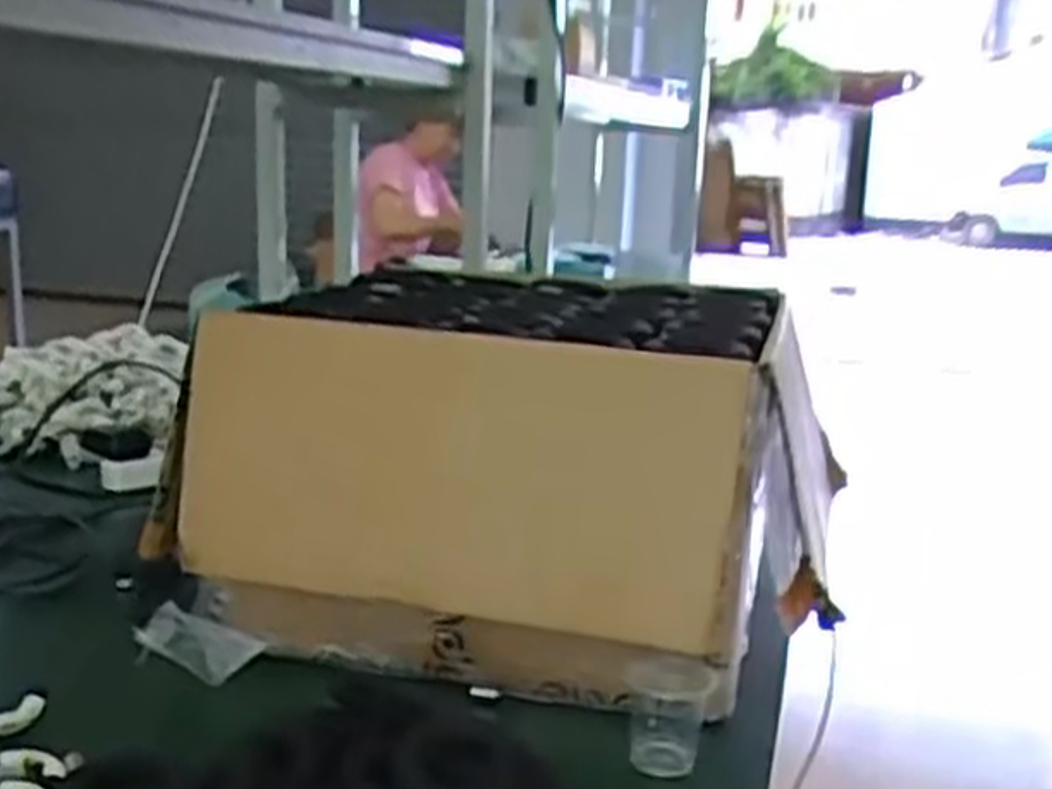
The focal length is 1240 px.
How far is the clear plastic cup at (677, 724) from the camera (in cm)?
81.8
